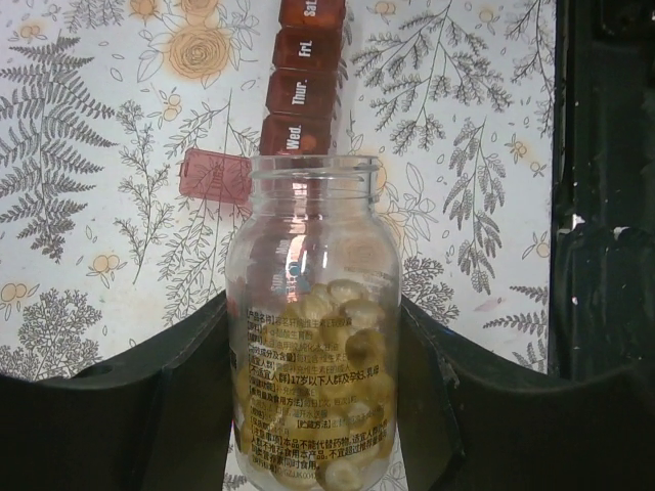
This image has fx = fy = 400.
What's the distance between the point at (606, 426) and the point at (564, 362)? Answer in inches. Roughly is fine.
9 in
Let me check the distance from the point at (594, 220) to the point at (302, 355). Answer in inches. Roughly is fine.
9 in
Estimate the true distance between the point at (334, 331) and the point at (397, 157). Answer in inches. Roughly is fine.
7 in
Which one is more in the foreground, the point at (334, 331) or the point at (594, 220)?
the point at (334, 331)
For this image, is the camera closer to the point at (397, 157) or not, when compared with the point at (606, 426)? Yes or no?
no
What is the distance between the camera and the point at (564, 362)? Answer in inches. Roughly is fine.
9 in
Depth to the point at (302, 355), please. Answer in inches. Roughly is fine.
4 in
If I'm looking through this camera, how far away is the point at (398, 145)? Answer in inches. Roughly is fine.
10 in
